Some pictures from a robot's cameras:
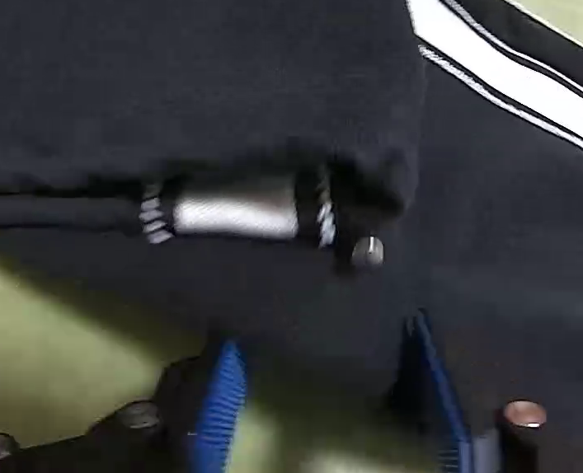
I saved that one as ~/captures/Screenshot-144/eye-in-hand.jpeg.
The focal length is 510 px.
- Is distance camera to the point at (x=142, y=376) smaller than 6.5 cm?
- No.
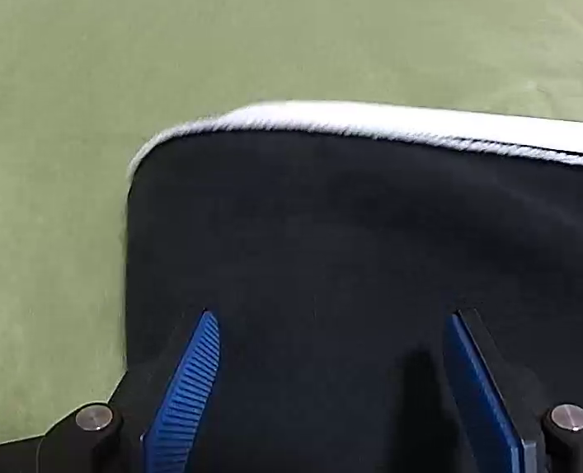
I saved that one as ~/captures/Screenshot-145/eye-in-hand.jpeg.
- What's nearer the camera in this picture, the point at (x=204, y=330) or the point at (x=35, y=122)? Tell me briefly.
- The point at (x=204, y=330) is closer.
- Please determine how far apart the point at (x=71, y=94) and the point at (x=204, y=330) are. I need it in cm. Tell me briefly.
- Close to 16.7 cm.
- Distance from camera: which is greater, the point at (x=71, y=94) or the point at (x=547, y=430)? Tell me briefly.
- My answer is the point at (x=71, y=94).
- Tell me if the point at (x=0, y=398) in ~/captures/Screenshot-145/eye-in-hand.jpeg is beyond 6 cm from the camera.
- Yes.
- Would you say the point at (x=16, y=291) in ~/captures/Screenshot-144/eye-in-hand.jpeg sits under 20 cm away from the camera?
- Yes.
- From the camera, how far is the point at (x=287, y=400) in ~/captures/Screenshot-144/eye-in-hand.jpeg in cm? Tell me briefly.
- 13.4 cm from the camera.
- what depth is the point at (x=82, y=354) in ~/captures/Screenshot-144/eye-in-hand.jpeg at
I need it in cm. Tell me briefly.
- 11.9 cm.
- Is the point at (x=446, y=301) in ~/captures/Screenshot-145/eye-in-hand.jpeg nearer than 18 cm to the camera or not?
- Yes.
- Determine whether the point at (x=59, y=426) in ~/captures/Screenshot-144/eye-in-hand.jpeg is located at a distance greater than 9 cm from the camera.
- Yes.
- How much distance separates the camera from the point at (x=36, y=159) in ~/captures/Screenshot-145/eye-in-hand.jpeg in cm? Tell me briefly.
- That's 20.1 cm.
